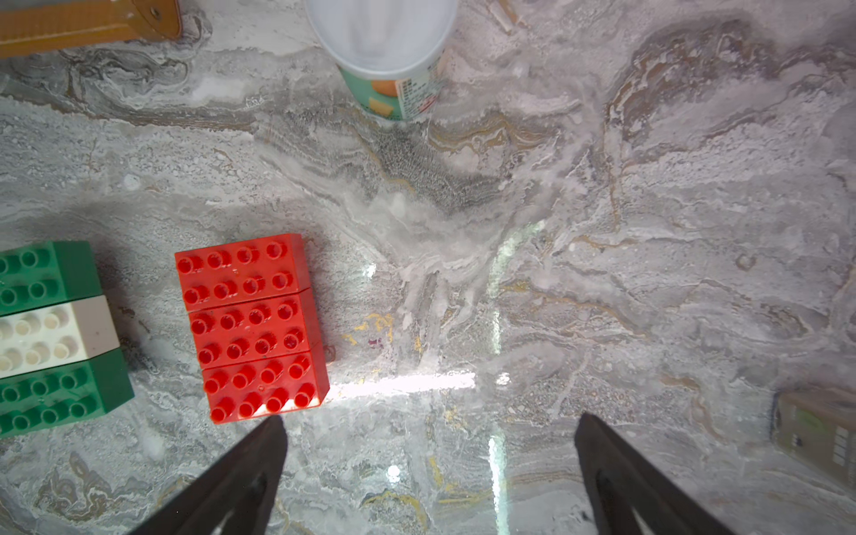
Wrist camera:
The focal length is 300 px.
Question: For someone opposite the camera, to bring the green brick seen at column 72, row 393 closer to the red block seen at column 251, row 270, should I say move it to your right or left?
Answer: Left

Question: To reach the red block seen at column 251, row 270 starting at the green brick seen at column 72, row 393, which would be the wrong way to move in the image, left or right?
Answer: Left

